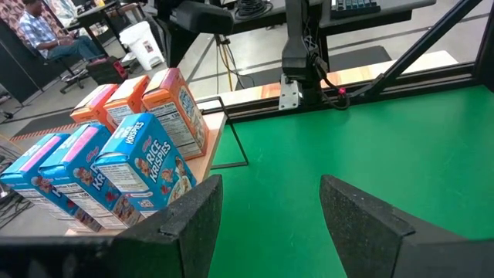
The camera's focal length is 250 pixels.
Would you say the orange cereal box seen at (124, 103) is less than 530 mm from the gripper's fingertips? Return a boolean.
true
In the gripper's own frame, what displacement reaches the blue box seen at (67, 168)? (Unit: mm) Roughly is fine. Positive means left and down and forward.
[196, 57, 131]
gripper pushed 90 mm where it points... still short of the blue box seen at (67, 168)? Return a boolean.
true
